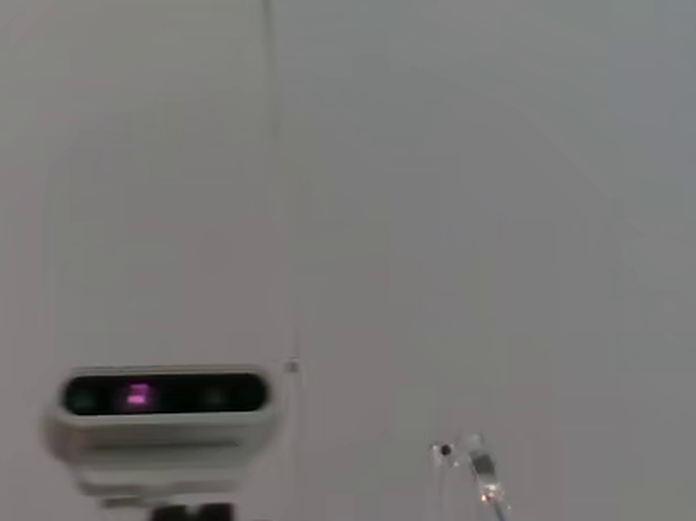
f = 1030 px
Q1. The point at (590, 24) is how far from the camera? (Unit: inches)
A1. The distance between the lens and the point at (590, 24) is 31.1in.

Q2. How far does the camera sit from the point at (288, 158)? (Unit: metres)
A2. Along the camera's viewing axis, the point at (288, 158) is 0.757m out.

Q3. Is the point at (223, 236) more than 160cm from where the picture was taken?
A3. no

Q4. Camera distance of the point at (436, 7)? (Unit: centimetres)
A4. Seen from the camera, the point at (436, 7) lies at a depth of 77.3cm.

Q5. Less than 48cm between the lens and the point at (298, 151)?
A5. no

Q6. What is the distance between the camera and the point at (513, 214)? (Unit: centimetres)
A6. From the viewpoint of this photo, the point at (513, 214) is 77.8cm away.

